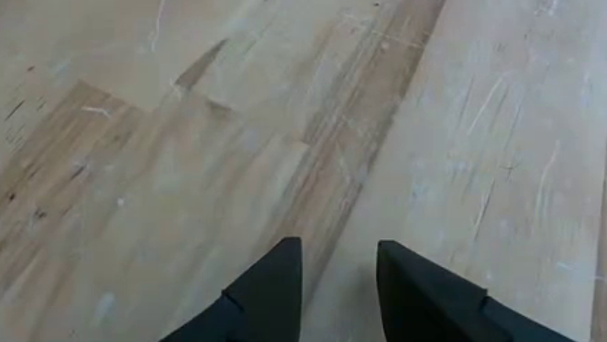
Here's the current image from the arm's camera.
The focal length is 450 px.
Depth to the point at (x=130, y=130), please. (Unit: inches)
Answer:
4.8
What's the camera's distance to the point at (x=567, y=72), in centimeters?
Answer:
16.7
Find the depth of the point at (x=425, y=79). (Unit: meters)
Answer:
0.152
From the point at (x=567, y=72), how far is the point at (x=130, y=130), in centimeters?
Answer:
15.4
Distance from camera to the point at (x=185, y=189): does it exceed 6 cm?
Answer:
Yes.
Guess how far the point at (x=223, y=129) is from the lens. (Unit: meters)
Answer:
0.128
